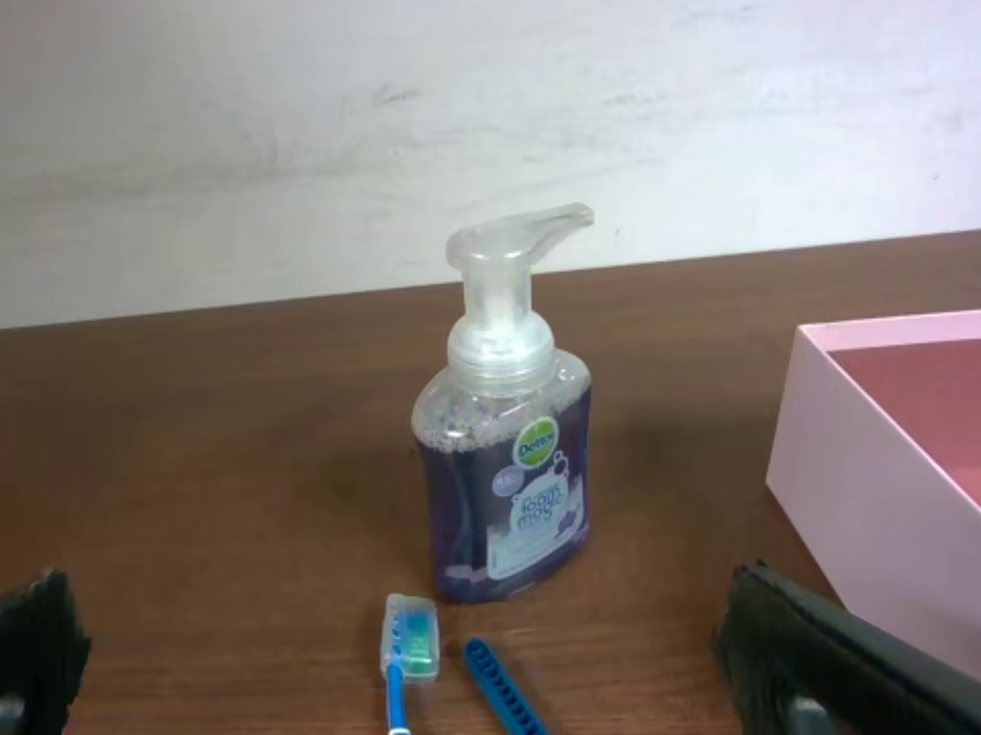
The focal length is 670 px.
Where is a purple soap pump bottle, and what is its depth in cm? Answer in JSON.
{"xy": [501, 407], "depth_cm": 25.6}
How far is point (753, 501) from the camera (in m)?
0.337
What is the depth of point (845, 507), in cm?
27.3
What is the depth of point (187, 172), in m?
0.591
